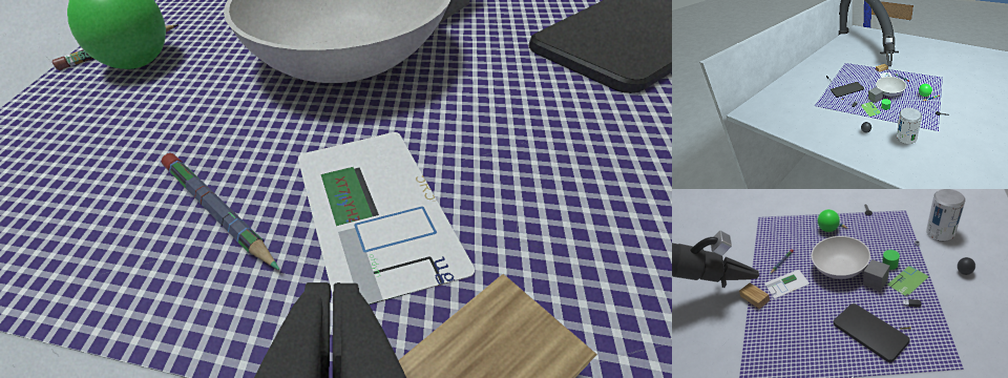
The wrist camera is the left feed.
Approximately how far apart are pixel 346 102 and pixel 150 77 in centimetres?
14.2

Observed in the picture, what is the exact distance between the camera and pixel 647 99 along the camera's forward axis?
0.194 metres

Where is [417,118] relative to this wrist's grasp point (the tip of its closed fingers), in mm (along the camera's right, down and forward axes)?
(46, -70, 96)

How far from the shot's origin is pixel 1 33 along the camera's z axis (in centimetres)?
33.3

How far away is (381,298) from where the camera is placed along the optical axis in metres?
0.136

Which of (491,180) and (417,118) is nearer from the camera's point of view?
(491,180)

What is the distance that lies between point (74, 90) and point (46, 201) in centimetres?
10.6

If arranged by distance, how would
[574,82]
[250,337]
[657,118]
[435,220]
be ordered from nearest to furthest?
[250,337], [435,220], [657,118], [574,82]

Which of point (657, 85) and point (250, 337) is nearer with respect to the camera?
point (250, 337)

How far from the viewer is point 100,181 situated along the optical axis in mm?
192

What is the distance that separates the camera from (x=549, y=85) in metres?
0.209

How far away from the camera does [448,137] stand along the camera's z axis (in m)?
0.189

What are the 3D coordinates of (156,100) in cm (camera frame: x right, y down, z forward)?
(-11.4, -5.6, 23.6)

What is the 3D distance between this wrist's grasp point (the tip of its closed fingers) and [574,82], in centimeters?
19.4

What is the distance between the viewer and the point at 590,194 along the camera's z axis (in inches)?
6.24

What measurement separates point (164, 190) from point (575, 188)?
189mm

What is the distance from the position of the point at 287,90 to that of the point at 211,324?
14.5 cm

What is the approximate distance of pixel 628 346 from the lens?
0.118 meters

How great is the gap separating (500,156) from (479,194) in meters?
0.027

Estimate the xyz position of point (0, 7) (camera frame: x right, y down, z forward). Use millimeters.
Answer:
(-339, -183, 377)

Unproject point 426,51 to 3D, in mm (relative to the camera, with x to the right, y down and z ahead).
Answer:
(59, -91, 246)

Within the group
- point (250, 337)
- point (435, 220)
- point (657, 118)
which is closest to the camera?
point (250, 337)

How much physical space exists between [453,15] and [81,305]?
0.929 ft

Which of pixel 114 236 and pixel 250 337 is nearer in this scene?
pixel 250 337

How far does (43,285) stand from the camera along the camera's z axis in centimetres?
15.4

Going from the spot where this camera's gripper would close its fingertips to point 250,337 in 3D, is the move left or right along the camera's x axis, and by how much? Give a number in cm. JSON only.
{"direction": "left", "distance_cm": 2.9}
